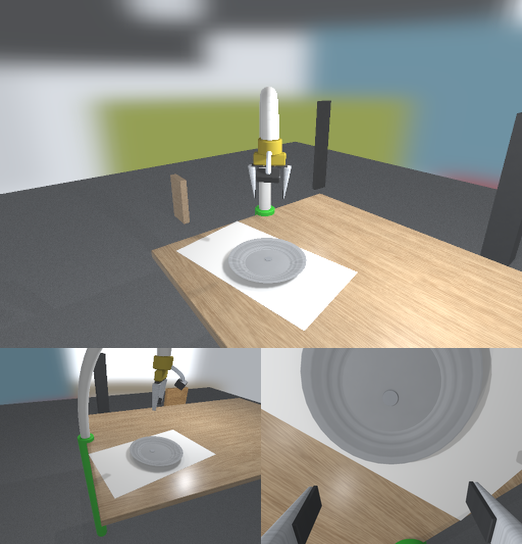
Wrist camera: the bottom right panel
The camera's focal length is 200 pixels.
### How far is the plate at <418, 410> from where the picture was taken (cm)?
About 32.4 centimeters from the camera.

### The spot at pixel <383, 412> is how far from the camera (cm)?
Maybe 32.4 centimeters.

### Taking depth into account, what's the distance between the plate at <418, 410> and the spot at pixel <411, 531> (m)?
They're about 0.284 meters apart.

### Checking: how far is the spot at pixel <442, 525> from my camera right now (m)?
Depth: 0.452 meters.

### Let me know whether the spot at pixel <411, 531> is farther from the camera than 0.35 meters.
yes

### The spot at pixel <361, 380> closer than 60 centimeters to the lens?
yes

